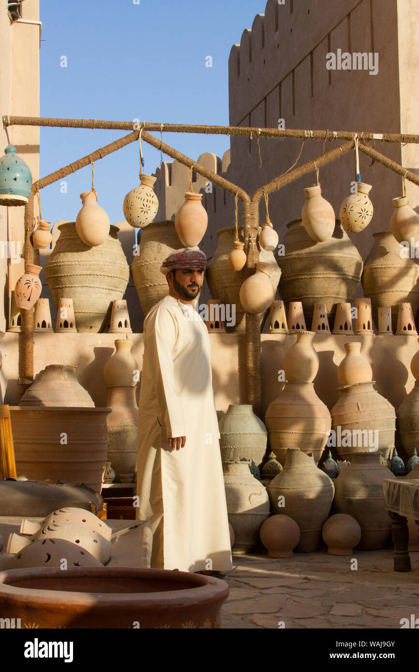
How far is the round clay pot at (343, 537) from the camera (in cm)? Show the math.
Edge pixels: (341, 513), (341, 555)
Physical size ≈ 28.7 cm
Size in pixels = 555 − 513 = 42 px
Focal length ≈ 730 px
Distance = focal length × physical size ÷ size in pixels = 730 × 28.7 ÷ 42 = 498.8 cm
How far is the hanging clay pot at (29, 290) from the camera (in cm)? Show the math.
Edge pixels: (35, 264), (22, 309)
Physical size ≈ 38.2 cm
Size in pixels = √((35 − 22)² + (309 − 264)²) = 47 px
Distance = focal length × physical size ÷ size in pixels = 730 × 38.2 ÷ 47 = 593.3 cm
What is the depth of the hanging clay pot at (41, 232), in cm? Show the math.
Edge pixels: (41, 219), (41, 249)
Physical size ≈ 26.6 cm
Size in pixels = 249 − 219 = 30 px
Distance = focal length × physical size ÷ size in pixels = 730 × 26.6 ÷ 30 = 647.3 cm
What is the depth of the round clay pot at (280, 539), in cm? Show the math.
Edge pixels: (279, 514), (279, 558)
Physical size ≈ 29.3 cm
Size in pixels = 558 − 514 = 44 px
Distance = focal length × physical size ÷ size in pixels = 730 × 29.3 ÷ 44 = 486.1 cm
